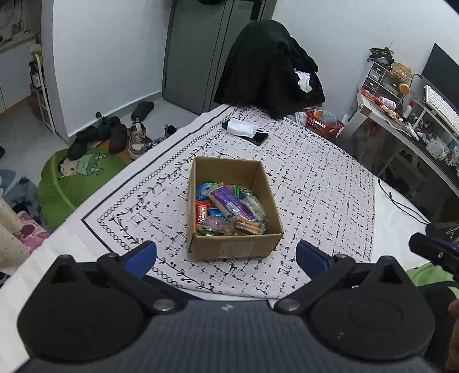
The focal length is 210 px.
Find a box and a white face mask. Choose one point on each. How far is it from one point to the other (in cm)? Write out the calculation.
Box: pixel (247, 174), depth ≈ 51.6 cm
White face mask: pixel (238, 127), depth ≈ 68.3 cm
Gap in the image plane ≈ 17.0 cm
Depth gap = 68.3 − 51.6 = 16.7 cm
Straight-line distance = √(gap in the image plane² + depth gap²) = √(17.0² + 16.7²) = 23.8 cm
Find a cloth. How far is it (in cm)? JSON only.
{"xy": [258, 75], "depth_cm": 72.5}
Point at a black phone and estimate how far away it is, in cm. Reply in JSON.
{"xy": [260, 137], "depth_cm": 71.0}
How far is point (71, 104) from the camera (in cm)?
100.1
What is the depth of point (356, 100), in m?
0.971
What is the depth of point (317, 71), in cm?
100.6
